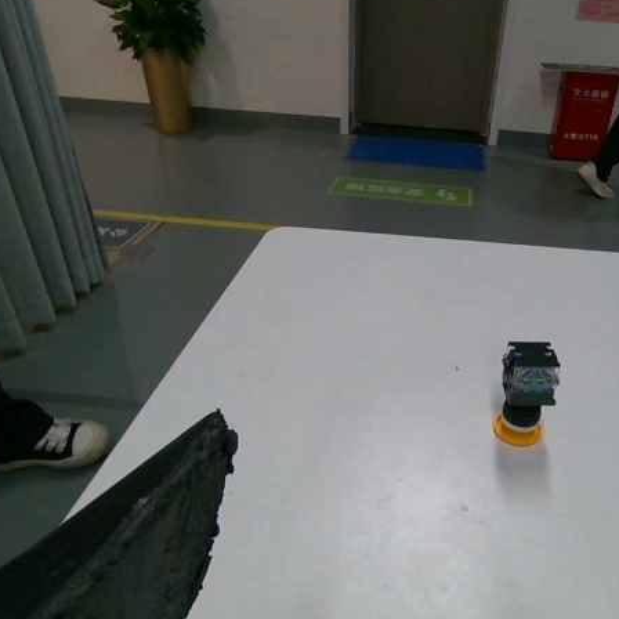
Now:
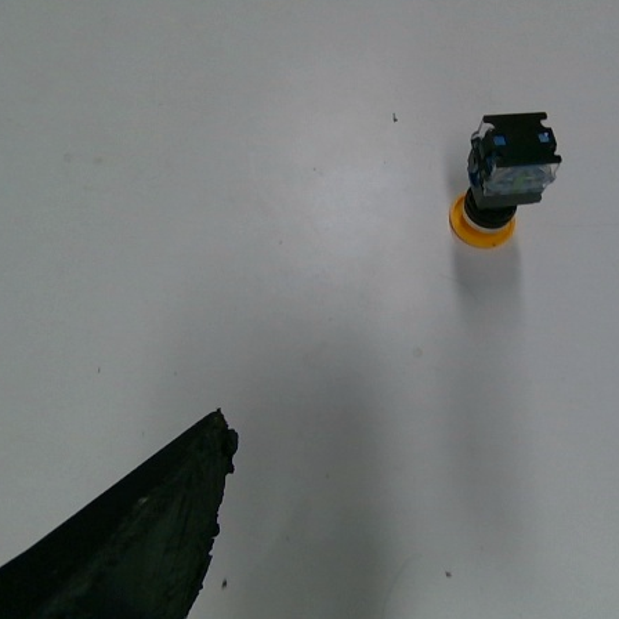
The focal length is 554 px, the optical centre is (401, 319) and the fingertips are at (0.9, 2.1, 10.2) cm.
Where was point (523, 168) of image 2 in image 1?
[535, 369]
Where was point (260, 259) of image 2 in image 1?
[355, 437]
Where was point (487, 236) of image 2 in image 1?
[521, 436]
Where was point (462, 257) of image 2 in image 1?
[502, 451]
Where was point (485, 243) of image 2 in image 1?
[521, 442]
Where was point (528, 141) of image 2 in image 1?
[537, 355]
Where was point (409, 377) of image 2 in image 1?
[457, 522]
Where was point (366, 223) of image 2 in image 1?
[432, 424]
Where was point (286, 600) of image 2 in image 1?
out of view
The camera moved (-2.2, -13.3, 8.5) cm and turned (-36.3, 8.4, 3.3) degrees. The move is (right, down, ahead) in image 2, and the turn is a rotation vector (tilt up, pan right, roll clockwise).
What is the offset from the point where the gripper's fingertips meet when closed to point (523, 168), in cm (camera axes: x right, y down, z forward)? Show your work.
In image 1: (535, 369)
Lens distortion: small
With the camera's turn undone = (535, 369) rotated by (36.3, -8.4, -3.3) degrees = (455, -19)
Shift in y = -19 − 168 = -187 px
Pixels from centre = -19 − 319 = -338 px
Depth = (focal length × move down − pixels from centre × move ahead) / shift = (554 × (-13.3) − (-338) × 8.5) / (-187) = (-7368.2 − (-2873)) / (-187) = -4495.2 / (-187) = 24.0 cm
Right of the camera = (x − centre x) × depth / focal length = (523 − 401) × 24.0 / 554 = 5.3 cm
Down from the camera = (y − centre y) × depth / focal length = (168 − 319) × 24.0 / 554 = -6.5 cm
From the fingertips = (right, down, depth) − fingertips = (5.3, -6.5, 24.0) − (0.9, 2.1, 10.2) = (4.4, -8.6, 13.8) cm
If I closed now, would that point be between the fingertips? no
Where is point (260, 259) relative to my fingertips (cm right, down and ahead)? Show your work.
In image 1: (355, 437)
Lens distortion: small
With the camera's turn undone = (355, 437) rotated by (36.3, -8.4, -3.3) degrees = (259, 73)
Shift in y = 73 − 259 = -186 px
Pixels from centre = 73 − 319 = -246 px
Depth = (focal length × move down − pixels from centre × move ahead) / shift = (554 × (-13.3) − (-246) × 8.5) / (-186) = (-7368.2 − (-2091)) / (-186) = -5277.2 / (-186) = 28.4 cm
Right of the camera = (x − centre x) × depth / focal length = (260 − 401) × 28.4 / 554 = -7.2 cm
Down from the camera = (y − centre y) × depth / focal length = (259 − 319) × 28.4 / 554 = -3.1 cm
From the fingertips = (right, down, depth) − fingertips = (-7.2, -3.1, 28.4) − (0.9, 2.1, 10.2) = (-8.1, -5.2, 18.2) cm
If I closed now, would that point be between the fingertips? no
